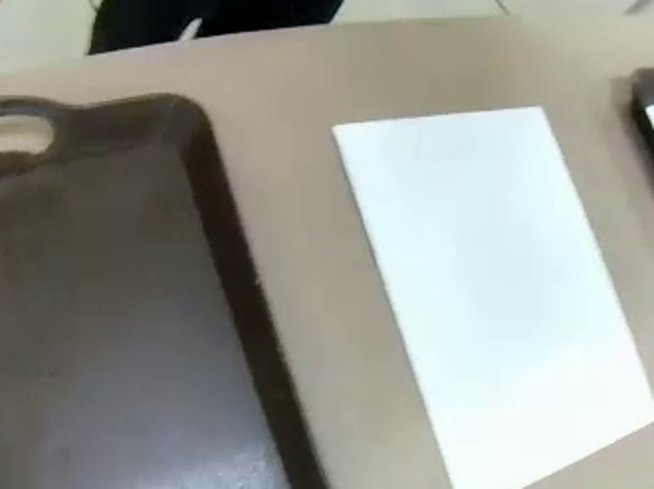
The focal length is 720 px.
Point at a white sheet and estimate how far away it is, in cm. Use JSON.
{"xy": [528, 367], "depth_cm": 54.5}
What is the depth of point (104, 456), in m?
0.384
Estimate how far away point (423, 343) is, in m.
0.508
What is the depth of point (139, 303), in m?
0.417
